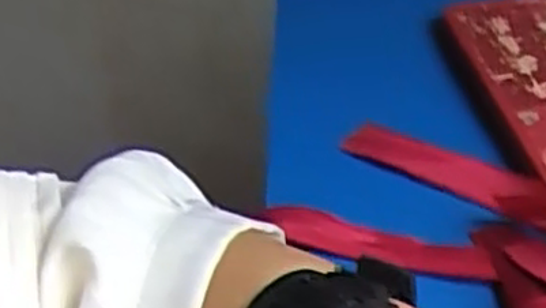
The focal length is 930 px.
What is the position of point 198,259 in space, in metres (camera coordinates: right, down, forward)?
(-0.024, 0.033, 0.296)

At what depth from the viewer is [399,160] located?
0.417m

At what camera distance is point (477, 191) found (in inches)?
15.62

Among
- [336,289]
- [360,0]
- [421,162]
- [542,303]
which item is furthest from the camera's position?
[360,0]

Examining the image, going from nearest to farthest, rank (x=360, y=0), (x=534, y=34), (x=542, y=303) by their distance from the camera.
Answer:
(x=542, y=303)
(x=534, y=34)
(x=360, y=0)

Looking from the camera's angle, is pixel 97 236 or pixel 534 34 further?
pixel 534 34

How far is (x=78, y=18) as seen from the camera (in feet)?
3.213

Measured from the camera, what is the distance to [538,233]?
381mm

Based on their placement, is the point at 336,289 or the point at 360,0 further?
the point at 360,0

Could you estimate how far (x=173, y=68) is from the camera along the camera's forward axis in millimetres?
1000

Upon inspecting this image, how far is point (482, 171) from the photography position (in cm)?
40.4

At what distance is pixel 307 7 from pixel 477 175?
0.666 feet

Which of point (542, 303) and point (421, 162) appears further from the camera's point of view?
point (421, 162)

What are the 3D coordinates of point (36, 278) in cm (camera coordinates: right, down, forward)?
(-7.2, 3.8, 28.7)

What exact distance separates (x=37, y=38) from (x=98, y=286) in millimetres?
769

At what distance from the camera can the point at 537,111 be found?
43.3 centimetres

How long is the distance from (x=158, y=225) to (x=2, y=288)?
5.4 cm

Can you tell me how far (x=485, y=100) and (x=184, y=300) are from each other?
30.3 cm

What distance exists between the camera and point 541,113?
16.94 inches

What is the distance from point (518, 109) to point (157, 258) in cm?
20.9

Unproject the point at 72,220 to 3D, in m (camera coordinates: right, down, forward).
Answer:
(-0.062, 0.020, 0.293)

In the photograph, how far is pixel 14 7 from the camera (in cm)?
102.6

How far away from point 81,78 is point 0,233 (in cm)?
73.8
